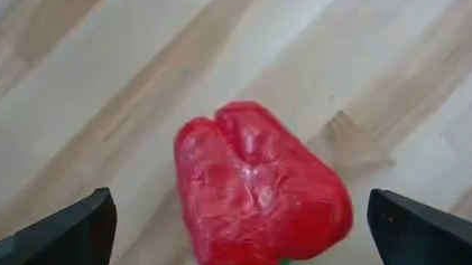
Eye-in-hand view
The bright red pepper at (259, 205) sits 0.02 metres from the gripper's fingertips.
